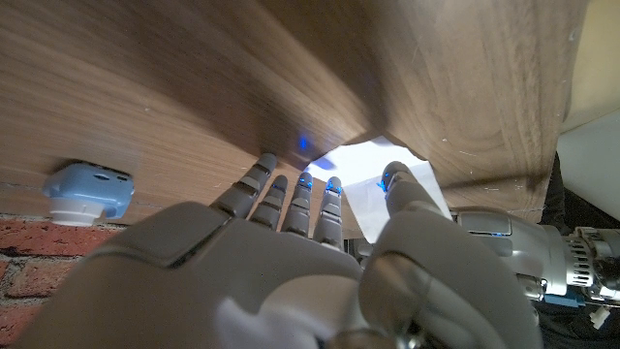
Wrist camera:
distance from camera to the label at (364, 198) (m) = 0.25
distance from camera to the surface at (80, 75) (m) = 0.10
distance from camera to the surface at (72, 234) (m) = 0.46
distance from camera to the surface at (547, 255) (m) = 0.21
